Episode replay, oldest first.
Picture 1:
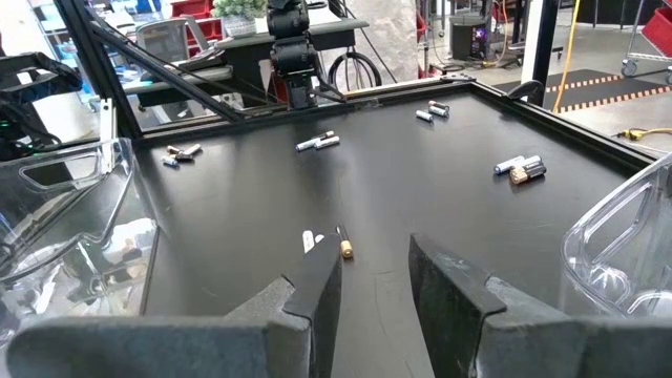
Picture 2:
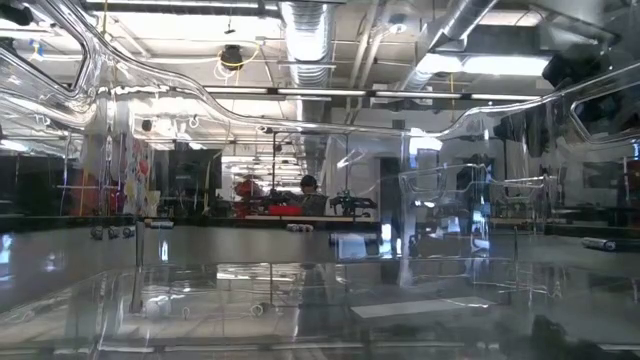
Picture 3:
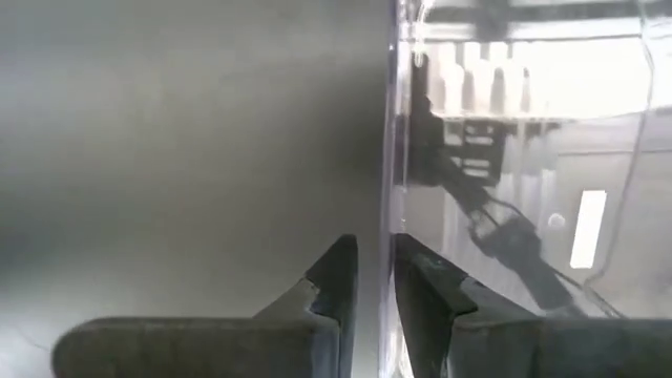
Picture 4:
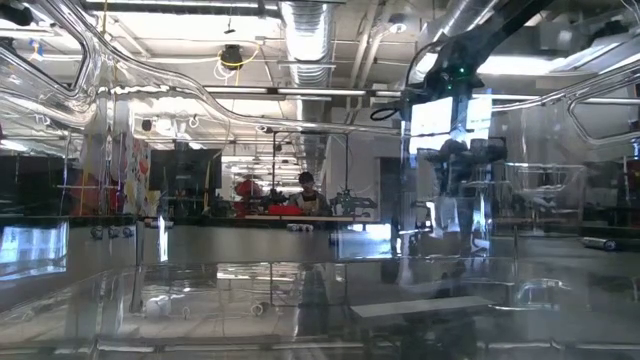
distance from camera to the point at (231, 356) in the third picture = 3.4 cm
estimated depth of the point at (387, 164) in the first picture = 48.6 cm
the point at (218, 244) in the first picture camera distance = 37.1 cm
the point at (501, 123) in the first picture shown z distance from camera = 56.2 cm
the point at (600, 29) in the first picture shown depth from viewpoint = 494.5 cm
